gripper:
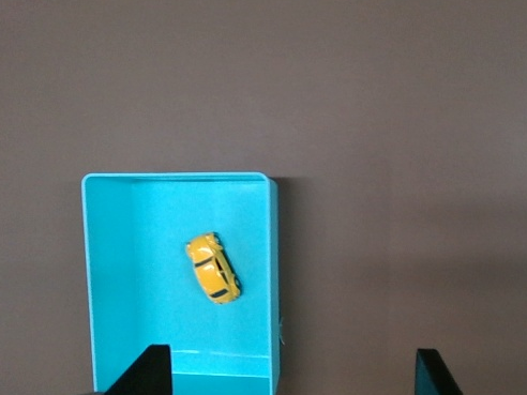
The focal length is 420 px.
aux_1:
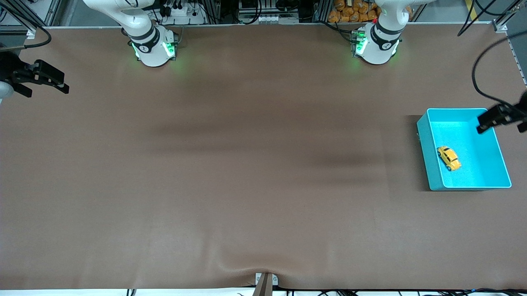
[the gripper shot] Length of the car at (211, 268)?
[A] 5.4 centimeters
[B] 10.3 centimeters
B
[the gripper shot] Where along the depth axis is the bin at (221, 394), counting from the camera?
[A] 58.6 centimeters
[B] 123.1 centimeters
A
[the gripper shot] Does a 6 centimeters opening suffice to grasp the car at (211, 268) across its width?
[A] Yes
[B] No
A
